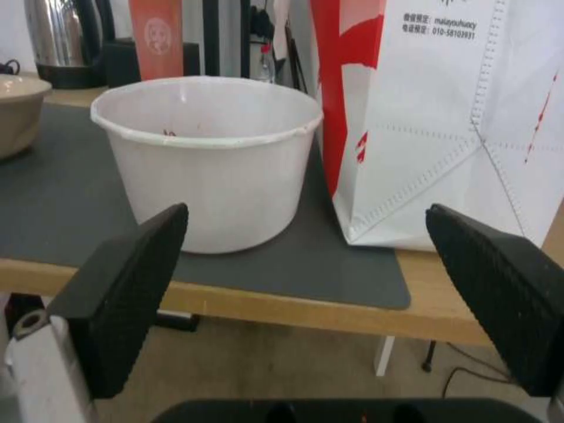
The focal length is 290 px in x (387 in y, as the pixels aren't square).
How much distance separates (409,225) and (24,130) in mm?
508

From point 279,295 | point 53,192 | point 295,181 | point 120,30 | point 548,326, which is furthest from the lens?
point 120,30

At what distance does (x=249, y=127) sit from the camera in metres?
0.413

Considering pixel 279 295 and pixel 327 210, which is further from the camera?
pixel 327 210

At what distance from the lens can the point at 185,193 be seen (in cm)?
23.3

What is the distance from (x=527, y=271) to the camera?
0.076 meters

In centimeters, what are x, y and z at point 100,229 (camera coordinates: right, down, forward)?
(-18.7, 1.5, 29.1)

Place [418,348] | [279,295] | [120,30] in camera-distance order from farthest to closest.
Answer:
[418,348] → [120,30] → [279,295]

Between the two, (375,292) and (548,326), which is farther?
(375,292)

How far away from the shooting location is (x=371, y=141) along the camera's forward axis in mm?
260

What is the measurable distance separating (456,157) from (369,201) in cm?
8.2

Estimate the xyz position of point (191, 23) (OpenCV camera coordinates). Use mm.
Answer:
(-303, -465, 942)

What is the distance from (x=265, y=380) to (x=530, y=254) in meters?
1.162

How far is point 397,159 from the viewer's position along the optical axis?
261mm

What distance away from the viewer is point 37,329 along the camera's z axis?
6.3cm

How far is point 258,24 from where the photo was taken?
176.8 cm

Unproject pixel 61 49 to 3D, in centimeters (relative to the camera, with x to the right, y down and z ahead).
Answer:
(-55.0, -30.0, 70.2)

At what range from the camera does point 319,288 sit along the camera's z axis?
0.818 feet

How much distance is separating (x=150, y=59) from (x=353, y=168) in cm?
35.1

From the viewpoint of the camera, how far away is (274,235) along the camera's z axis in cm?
29.5

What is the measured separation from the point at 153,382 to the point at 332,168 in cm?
105.8

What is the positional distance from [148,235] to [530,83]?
29.9 centimetres

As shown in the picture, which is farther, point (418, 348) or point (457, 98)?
point (418, 348)
